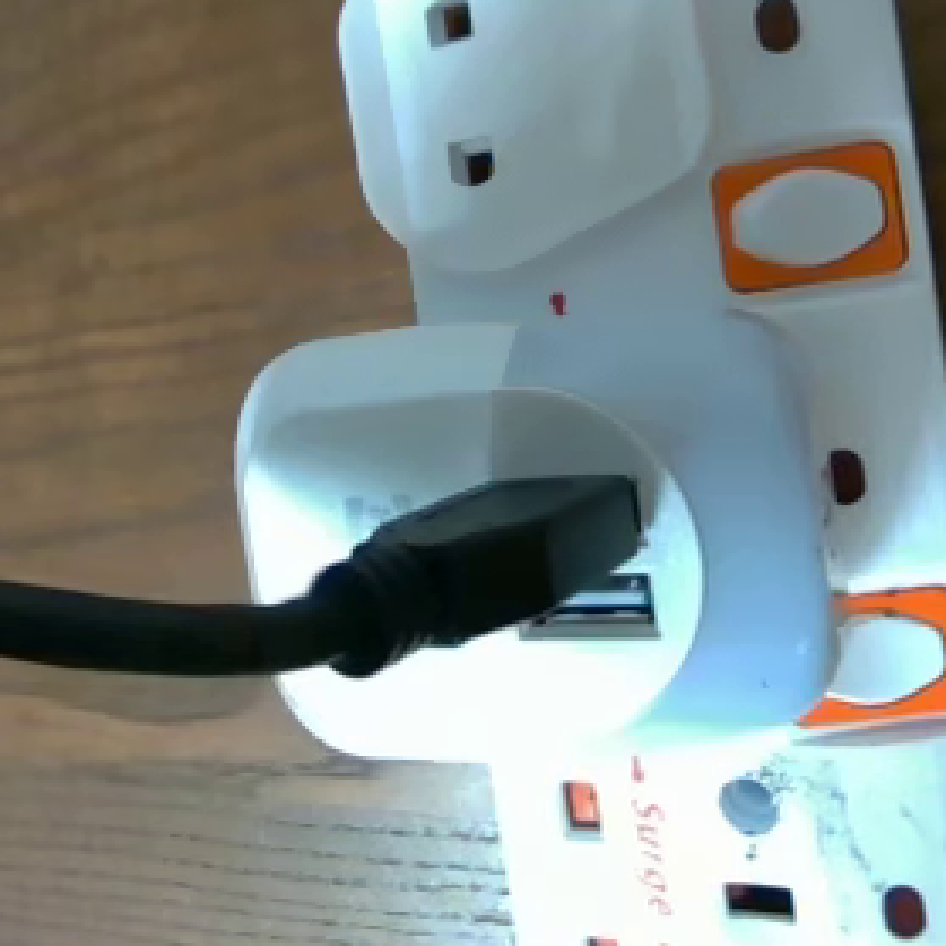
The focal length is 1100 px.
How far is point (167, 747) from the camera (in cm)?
21.3
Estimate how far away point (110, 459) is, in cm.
21.1
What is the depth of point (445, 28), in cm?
14.6
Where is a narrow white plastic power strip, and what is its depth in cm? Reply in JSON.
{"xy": [808, 835], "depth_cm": 13.7}
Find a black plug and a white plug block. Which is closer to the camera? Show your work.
Black plug: at (496, 550), depth: about 8.5 cm
White plug block: at (544, 89), depth: about 13.8 cm
Comparison: 8.5 < 13.8
Answer: black plug
